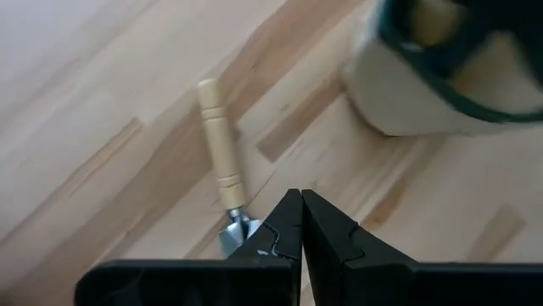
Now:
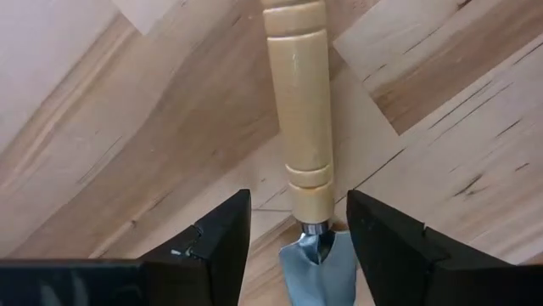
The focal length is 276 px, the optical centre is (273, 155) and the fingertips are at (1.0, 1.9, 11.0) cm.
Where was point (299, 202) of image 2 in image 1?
[225, 196]
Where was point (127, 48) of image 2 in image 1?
[135, 135]
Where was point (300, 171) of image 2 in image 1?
[223, 178]
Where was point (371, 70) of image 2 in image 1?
[253, 134]
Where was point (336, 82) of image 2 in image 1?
[236, 143]
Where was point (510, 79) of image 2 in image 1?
[313, 134]
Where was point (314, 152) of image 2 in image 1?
[229, 167]
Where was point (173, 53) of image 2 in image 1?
[158, 135]
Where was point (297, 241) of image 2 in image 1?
[228, 226]
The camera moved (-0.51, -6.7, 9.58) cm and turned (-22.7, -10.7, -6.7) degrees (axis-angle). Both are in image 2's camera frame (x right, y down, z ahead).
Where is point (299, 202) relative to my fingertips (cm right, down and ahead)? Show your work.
In image 1: (225, 196)
Lens distortion: small
Corrected for the turn = (225, 196) rotated by (22.7, 10.7, 6.7) degrees = (279, 82)
Disparity in y = 82 − 202 = -120 px
Pixels from centre = 82 − 155 = -73 px
Depth = (focal length × move down − pixels from centre × move ahead) / disparity = (276 × (-6.7) − (-73) × 9.58) / (-120) = (-1849.2 − (-699.34)) / (-120) = -1149.86 / (-120) = 9.6 cm
Right of the camera = (x − centre x) × depth / focal length = (299 − 273) × 9.6 / 276 = 0.9 cm
Down from the camera = (y − centre y) × depth / focal length = (202 − 155) × 9.6 / 276 = 1.6 cm
From the fingertips = (right, down, depth) − fingertips = (0.9, 1.6, 9.6) − (1.0, 1.9, 11.0) = (-0.1, -0.3, -1.4) cm
Between the fingers? yes
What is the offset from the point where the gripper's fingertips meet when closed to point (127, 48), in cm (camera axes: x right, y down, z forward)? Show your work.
In image 1: (135, 135)
Lens distortion: small
Corrected for the turn = (135, 135) rotated by (22.7, 10.7, 6.7) degrees = (192, 7)
Disparity in x = 192 − 127 = 65 px
Pixels from centre = 192 − 273 = -81 px
Depth = (focal length × move right − pixels from centre × move ahead) / disparity = (276 × (-0.51) − (-81) × 9.58) / 65 = (-140.76 − (-775.98)) / 65 = 635.22 / 65 = 9.8 cm
Right of the camera = (x − centre x) × depth / focal length = (127 − 273) × 9.8 / 276 = -5.2 cm
Down from the camera = (y − centre y) × depth / focal length = (48 − 155) × 9.8 / 276 = -3.8 cm
From the fingertips = (right, down, depth) − fingertips = (-5.2, -3.8, 9.8) − (1.0, 1.9, 11.0) = (-6.2, -5.7, -1.2) cm
Between the fingers? no
